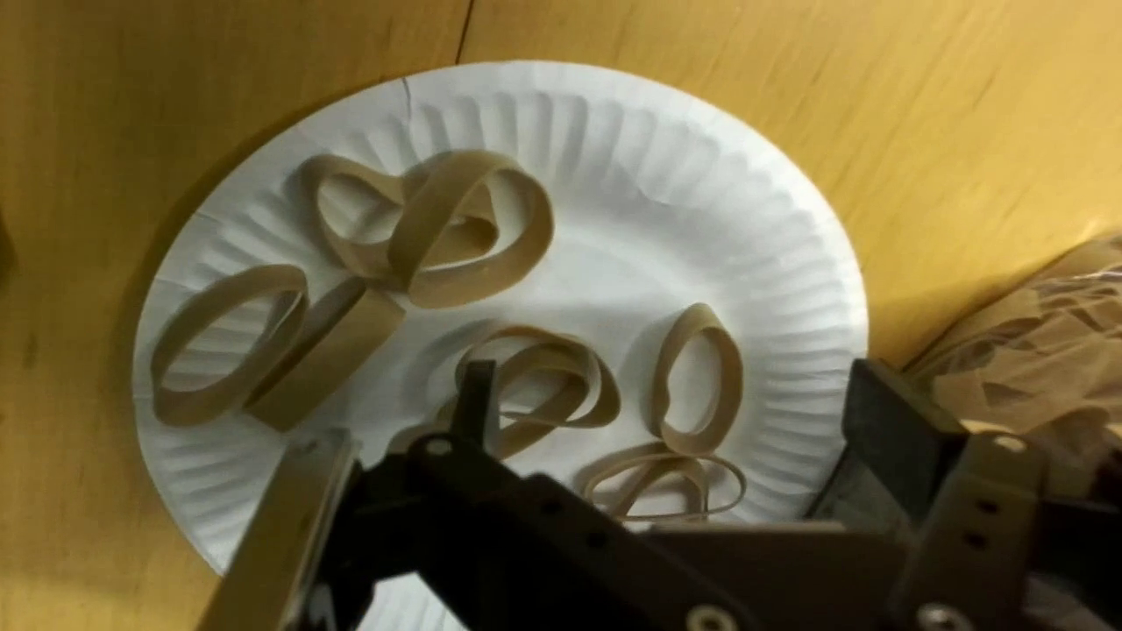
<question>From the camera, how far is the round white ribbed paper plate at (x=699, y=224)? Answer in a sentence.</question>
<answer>The round white ribbed paper plate at (x=699, y=224) lies at roughly 18.6 cm from the camera.</answer>
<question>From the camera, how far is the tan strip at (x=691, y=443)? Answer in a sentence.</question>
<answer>The tan strip at (x=691, y=443) lies at roughly 22.5 cm from the camera.</answer>
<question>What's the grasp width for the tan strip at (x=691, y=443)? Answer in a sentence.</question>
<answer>To grasp the tan strip at (x=691, y=443), the gripper must open about 3.0 cm.</answer>
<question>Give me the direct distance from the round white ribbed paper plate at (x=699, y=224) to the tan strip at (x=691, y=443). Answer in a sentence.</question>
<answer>Going straight from the round white ribbed paper plate at (x=699, y=224) to the tan strip at (x=691, y=443) covers 8.2 cm.</answer>
